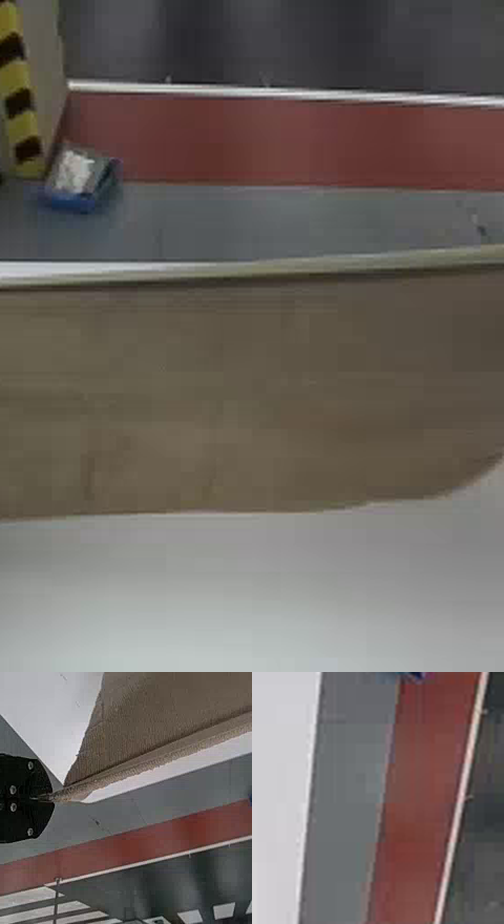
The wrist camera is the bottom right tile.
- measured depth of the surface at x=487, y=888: 407.5 centimetres.
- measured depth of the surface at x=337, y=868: 217.1 centimetres.
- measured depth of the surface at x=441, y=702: 258.9 centimetres.
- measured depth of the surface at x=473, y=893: 379.4 centimetres.
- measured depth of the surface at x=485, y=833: 371.0 centimetres.
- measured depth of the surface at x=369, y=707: 207.7 centimetres.
